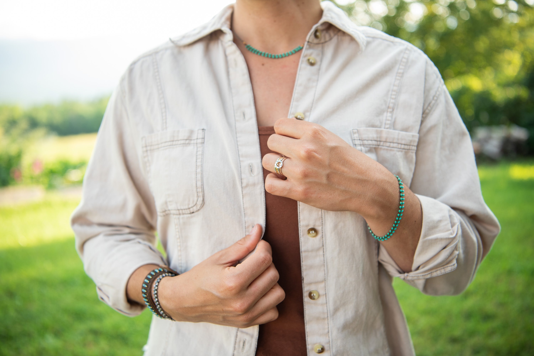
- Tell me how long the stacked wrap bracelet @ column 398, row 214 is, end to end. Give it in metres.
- Roughly 0.076 m.
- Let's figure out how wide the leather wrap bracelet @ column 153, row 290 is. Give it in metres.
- Probably around 0.062 m.
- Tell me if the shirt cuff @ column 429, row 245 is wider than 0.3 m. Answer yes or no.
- no
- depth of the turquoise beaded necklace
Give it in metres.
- The camera is 0.643 m from the turquoise beaded necklace.
